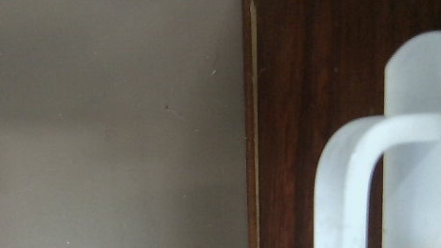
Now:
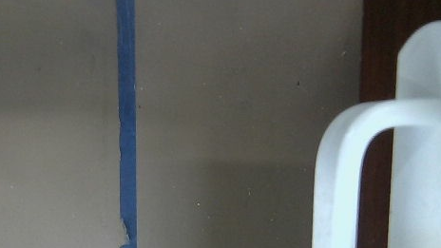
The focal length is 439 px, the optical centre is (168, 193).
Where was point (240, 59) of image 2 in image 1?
[99, 85]
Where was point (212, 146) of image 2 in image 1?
[76, 180]
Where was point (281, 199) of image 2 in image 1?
[161, 228]
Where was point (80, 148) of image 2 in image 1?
out of view
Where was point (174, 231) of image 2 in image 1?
out of view
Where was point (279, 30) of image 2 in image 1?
[140, 52]
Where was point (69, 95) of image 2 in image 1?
out of view
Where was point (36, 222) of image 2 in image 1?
out of view
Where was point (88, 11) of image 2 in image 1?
out of view
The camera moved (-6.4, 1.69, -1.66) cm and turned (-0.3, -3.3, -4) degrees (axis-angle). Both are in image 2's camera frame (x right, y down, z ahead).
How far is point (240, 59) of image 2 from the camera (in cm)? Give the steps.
Match in image 1: (99, 85)
Lens distortion: small
Corrected for the turn = (99, 85) rotated by (0.3, 3.3, 4) degrees = (132, 80)
Shift in x = 132 − 240 = -108 px
Pixels from centre = 132 − 168 = -36 px
Depth = (focal length × move right − pixels from centre × move ahead) / shift = (439 × (-6.4) − (-36) × (-1.66)) / (-108) = (-2809.6 − 59.76) / (-108) = -2869.36 / (-108) = 26.6 cm
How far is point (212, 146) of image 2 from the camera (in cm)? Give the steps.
Match in image 1: (76, 180)
Lens distortion: small
Corrected for the turn = (76, 180) rotated by (0.3, 3.3, 4) degrees = (103, 172)
Shift in x = 103 − 212 = -109 px
Pixels from centre = 103 − 168 = -65 px
Depth = (focal length × move right − pixels from centre × move ahead) / shift = (439 × (-6.4) − (-65) × (-1.66)) / (-109) = (-2809.6 − 107.9) / (-109) = -2917.5 / (-109) = 26.8 cm
